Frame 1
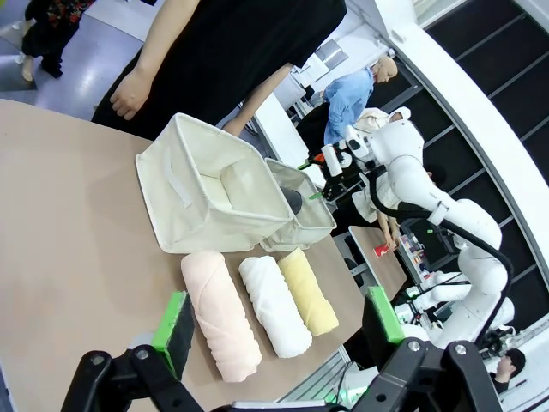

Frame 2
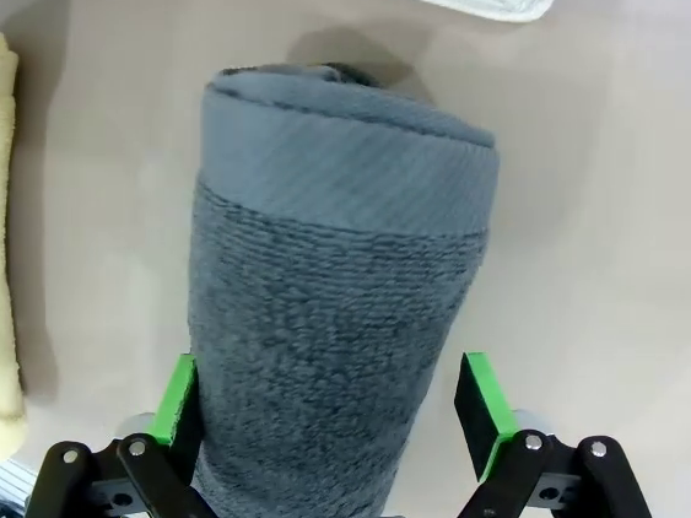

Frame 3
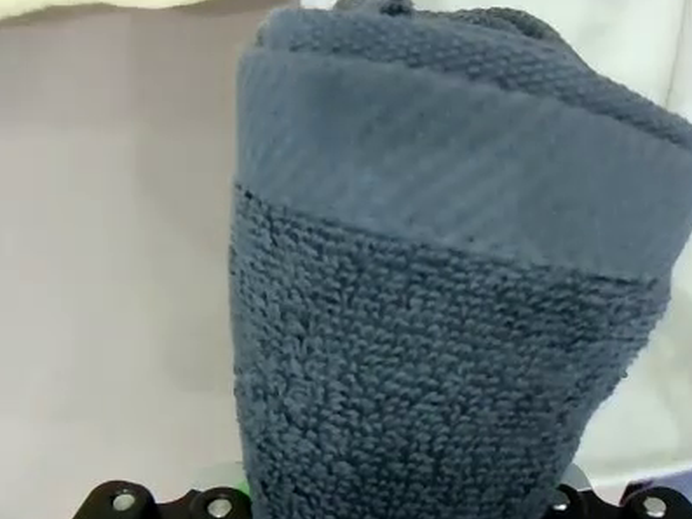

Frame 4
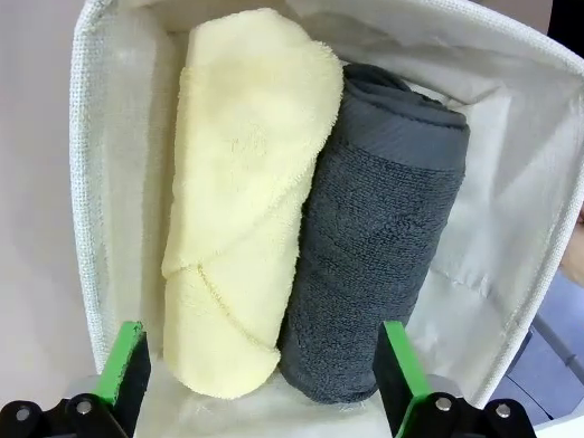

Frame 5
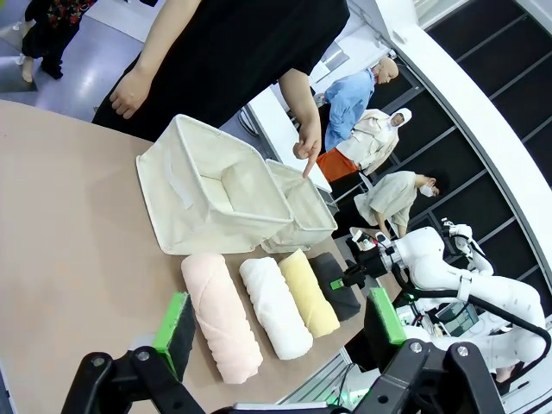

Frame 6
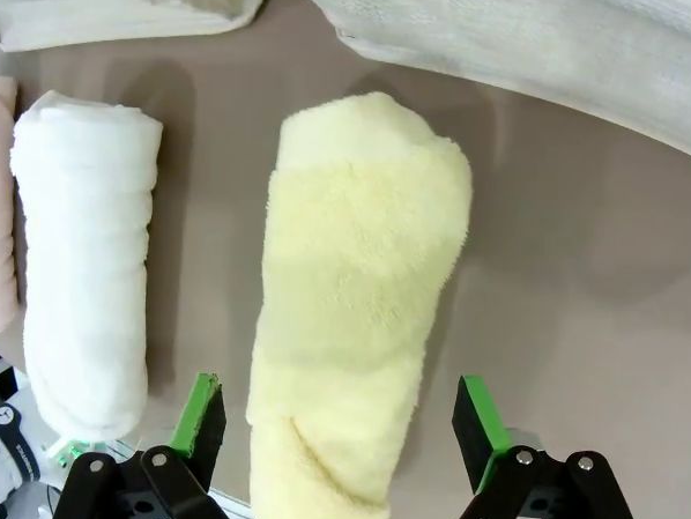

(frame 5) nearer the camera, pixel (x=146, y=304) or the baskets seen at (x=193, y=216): pixel (x=146, y=304)
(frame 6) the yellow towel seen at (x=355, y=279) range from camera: 0.13 m
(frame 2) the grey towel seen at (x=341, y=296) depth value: 0.09 m
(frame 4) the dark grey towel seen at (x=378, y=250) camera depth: 0.20 m
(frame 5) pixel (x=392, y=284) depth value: 2.12 m
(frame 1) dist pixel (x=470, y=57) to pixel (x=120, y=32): 4.20 m
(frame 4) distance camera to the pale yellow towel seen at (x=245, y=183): 0.18 m
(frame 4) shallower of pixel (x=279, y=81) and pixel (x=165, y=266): pixel (x=279, y=81)
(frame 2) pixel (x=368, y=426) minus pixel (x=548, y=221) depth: -0.05 m
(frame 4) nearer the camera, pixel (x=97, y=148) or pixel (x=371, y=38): pixel (x=97, y=148)
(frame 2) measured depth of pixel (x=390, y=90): 0.15 m
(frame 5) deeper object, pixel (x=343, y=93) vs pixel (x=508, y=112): pixel (x=508, y=112)
